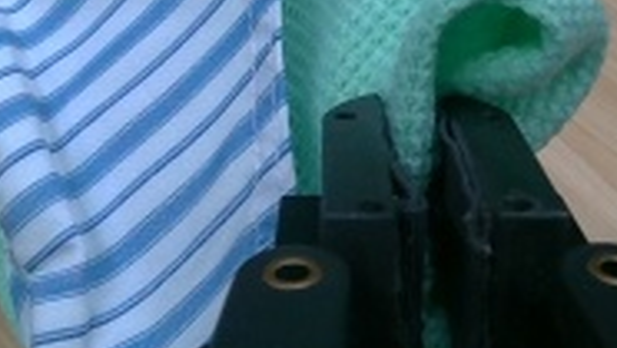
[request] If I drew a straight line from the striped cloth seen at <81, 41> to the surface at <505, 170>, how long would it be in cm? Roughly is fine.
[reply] 8
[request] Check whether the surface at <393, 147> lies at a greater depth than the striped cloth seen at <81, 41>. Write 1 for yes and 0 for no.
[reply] 0
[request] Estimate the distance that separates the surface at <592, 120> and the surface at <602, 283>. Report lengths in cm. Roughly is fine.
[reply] 28
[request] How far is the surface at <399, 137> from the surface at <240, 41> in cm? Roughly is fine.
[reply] 4
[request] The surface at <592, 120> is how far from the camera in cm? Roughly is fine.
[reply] 32
